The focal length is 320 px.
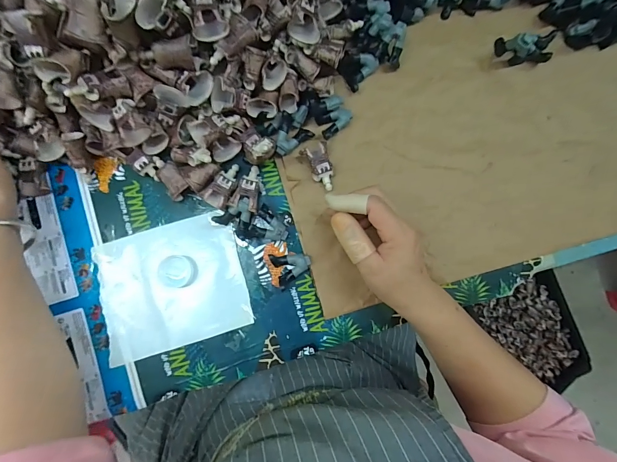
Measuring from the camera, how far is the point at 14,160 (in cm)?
31.1

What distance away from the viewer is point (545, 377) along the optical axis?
92.4 centimetres

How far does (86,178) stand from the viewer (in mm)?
327

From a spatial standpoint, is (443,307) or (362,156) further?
(362,156)

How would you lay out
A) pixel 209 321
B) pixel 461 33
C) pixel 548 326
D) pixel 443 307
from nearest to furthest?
1. pixel 443 307
2. pixel 209 321
3. pixel 461 33
4. pixel 548 326

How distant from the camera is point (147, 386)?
1.029 feet

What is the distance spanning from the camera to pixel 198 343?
314mm

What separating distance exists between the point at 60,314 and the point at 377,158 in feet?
1.176

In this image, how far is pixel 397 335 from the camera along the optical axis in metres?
0.450

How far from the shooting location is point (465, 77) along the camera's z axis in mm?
346

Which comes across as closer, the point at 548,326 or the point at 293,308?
the point at 293,308

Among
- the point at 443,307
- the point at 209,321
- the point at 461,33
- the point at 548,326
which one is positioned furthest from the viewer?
the point at 548,326

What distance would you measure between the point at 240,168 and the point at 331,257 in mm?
132

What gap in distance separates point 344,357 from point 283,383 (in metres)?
0.082

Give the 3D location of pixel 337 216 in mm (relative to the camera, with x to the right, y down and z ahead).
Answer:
(27, -14, 291)

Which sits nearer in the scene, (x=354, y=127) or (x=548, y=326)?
(x=354, y=127)

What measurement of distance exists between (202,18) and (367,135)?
0.612 ft

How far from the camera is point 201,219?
0.327 metres

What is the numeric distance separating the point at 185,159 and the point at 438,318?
0.279m

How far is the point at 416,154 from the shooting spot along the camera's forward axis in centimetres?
33.9

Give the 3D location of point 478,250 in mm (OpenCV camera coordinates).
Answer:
(178, 21, 333)

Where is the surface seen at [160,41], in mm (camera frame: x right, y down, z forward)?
(-126, -162, 271)

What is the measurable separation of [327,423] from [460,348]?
0.137 metres
